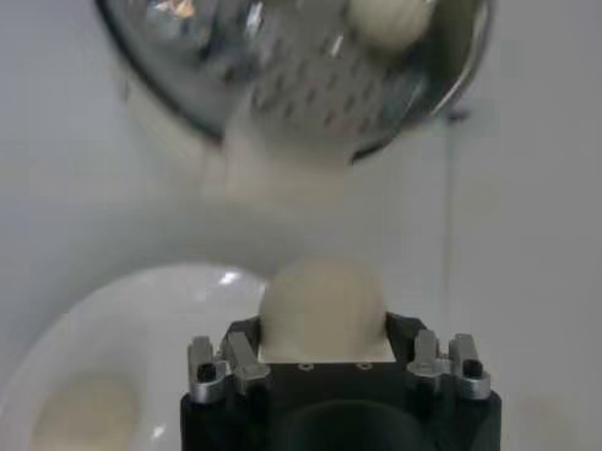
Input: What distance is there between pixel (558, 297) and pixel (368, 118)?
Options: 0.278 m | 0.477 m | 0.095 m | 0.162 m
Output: 0.477 m
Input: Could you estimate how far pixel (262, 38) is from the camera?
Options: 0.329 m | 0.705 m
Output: 0.329 m
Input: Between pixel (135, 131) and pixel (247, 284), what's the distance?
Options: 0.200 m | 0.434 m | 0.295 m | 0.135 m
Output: 0.200 m
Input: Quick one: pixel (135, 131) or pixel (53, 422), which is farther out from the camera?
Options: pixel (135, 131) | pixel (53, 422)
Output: pixel (135, 131)
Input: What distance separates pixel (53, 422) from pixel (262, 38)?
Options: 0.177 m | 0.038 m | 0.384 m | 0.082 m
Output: 0.384 m
